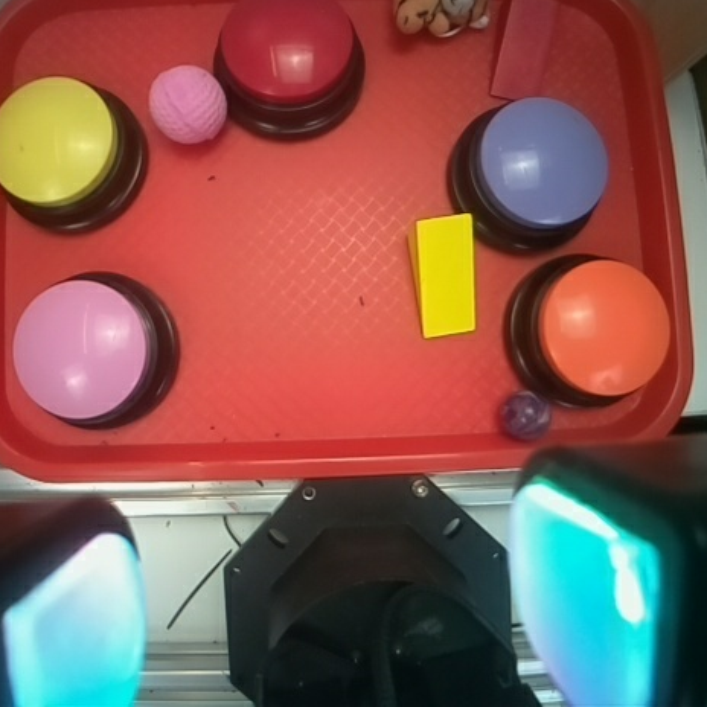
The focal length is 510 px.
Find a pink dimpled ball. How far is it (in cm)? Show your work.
Location: (188, 104)
Opposite edges: (175, 66), (201, 143)
Size in pixels = √((201 − 175)² + (143 − 66)²) = 81 px
Real size ≈ 4.2 cm
Depth = focal length × real size / size in pixels = 510 × 4.2 / 81 = 26.4 cm
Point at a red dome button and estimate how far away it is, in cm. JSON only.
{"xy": [288, 49], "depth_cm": 25.8}
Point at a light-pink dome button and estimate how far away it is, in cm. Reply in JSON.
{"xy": [89, 349], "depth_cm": 24.3}
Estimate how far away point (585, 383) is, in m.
0.260
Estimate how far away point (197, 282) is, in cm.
28.5
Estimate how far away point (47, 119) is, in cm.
25.5
